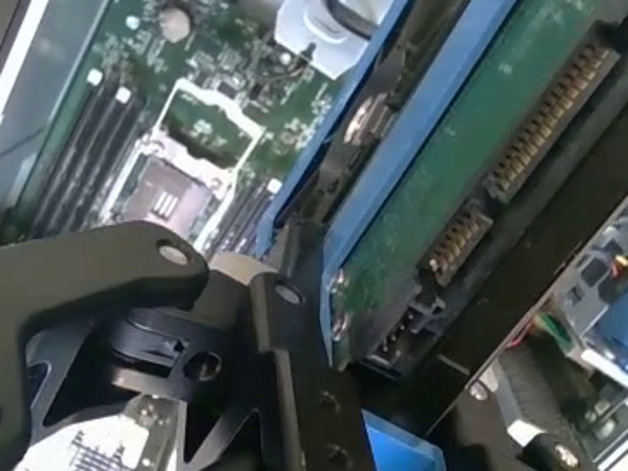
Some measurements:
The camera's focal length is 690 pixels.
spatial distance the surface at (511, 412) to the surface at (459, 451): 0.331m
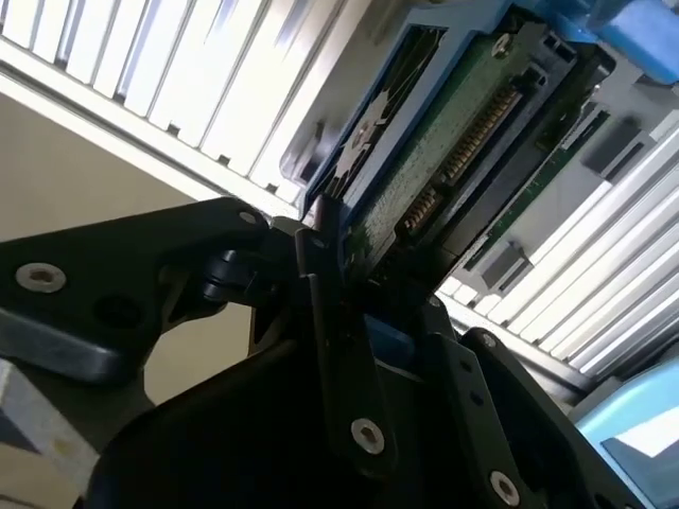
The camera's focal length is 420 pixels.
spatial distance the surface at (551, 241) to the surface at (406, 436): 0.297m
